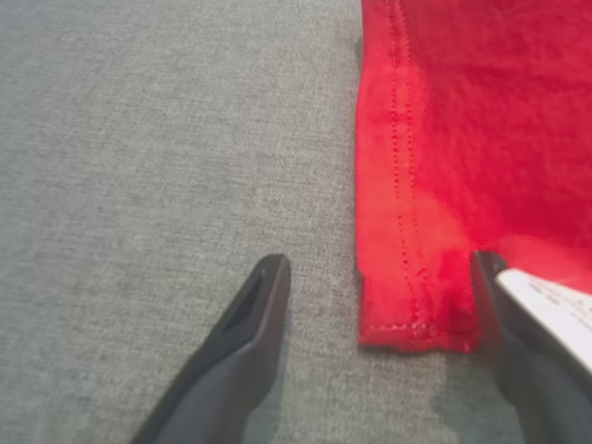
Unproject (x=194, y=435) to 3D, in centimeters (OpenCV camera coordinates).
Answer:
(-1.3, 2.9, 6.7)

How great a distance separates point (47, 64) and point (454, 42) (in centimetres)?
15.0

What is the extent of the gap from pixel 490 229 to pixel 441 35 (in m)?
0.063

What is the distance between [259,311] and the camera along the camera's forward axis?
3.46 inches

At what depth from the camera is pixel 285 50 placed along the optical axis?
0.186 meters

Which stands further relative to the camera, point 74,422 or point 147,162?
point 147,162

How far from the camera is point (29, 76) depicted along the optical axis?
0.186 metres

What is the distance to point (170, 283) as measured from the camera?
0.423 ft

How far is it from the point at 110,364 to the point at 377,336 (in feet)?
0.205

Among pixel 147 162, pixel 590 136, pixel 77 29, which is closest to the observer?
pixel 590 136

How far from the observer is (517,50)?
0.381 ft

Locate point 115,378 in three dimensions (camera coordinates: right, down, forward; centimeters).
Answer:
(-4.1, 3.6, 11.7)

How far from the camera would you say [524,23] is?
0.375ft

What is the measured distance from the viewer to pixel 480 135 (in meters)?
0.124

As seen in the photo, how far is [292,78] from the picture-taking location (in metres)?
0.174

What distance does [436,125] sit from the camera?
5.29 inches

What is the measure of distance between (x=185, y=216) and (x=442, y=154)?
0.076 m

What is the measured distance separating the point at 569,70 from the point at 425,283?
0.066 meters

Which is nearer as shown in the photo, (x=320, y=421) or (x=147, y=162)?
(x=320, y=421)

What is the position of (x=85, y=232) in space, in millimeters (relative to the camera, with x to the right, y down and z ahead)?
(-57, 3, 141)

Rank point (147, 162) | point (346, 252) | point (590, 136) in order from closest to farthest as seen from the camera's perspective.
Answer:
1. point (590, 136)
2. point (346, 252)
3. point (147, 162)

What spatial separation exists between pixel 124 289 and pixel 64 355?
0.77 inches

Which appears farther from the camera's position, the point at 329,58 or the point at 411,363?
the point at 329,58
